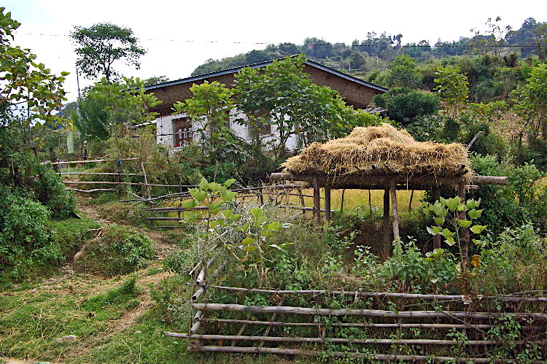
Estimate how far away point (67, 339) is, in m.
4.787
